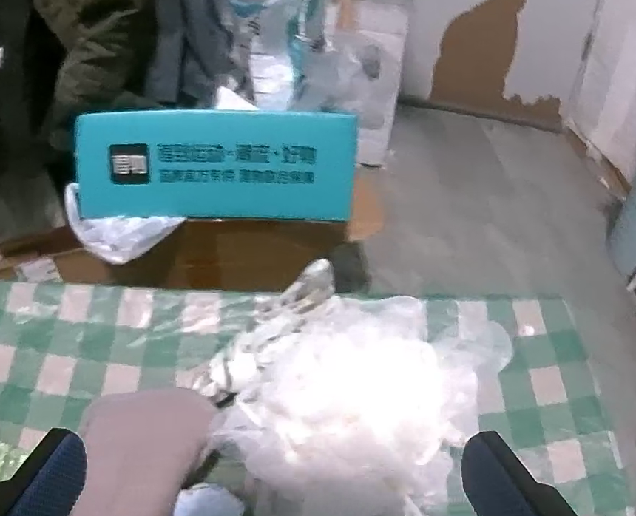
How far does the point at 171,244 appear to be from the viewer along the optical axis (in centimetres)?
56.2

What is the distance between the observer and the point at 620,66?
4.207 feet

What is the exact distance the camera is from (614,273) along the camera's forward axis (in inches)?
41.75

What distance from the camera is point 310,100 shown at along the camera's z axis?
0.521m

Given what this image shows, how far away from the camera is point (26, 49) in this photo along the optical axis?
0.459 meters

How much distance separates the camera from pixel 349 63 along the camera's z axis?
1.679ft

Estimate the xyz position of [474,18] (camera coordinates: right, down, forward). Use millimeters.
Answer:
(530, -804, 1308)

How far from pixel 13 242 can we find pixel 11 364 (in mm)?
492

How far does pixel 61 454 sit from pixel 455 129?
5.156ft

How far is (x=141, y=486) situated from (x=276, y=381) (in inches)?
4.95

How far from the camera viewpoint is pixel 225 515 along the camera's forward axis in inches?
10.13

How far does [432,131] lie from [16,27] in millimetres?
1256

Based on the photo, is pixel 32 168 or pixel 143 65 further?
pixel 32 168

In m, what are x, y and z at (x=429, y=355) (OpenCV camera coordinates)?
(0.071, 0.060, 0.276)

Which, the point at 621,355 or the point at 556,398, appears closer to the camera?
the point at 556,398

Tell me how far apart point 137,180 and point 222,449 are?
0.332 m

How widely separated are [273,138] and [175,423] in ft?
1.040

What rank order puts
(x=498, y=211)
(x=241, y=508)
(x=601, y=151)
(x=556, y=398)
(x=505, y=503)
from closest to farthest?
1. (x=505, y=503)
2. (x=241, y=508)
3. (x=556, y=398)
4. (x=498, y=211)
5. (x=601, y=151)

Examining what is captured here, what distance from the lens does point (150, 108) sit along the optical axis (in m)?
0.482

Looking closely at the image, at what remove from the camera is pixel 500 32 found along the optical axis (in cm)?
134.6

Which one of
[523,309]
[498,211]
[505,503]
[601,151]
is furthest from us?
[601,151]

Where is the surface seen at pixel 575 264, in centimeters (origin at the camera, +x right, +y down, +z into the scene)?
(67.4, 0.0, 105.7)

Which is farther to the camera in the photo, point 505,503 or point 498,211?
point 498,211
